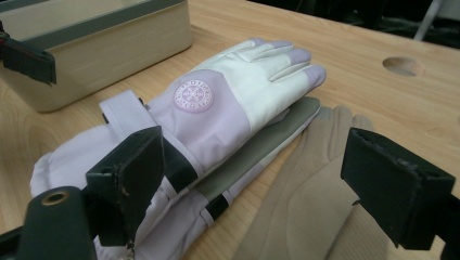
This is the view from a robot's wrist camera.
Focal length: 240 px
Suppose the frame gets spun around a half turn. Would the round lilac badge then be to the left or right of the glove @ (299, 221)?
right

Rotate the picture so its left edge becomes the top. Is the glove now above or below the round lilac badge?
below

